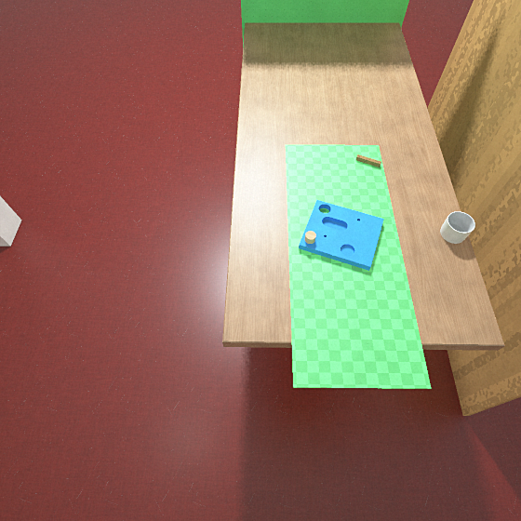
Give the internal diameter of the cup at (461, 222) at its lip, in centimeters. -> 5
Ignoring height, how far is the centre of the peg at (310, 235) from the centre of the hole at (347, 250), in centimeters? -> 8
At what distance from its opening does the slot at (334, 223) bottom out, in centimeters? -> 1
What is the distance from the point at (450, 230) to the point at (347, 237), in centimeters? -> 22
